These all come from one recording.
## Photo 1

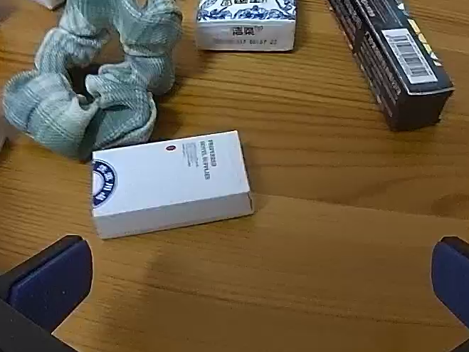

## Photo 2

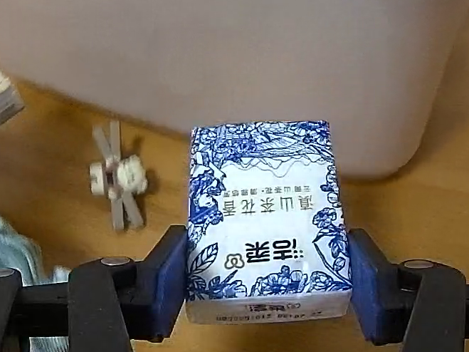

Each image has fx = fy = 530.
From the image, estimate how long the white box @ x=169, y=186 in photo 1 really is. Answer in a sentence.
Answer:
Measured along its longest side, the white box @ x=169, y=186 in photo 1 is about 2.3 inches.
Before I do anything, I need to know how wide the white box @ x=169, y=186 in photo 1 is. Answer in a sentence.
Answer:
The white box @ x=169, y=186 in photo 1 measures 1.3 inches across.
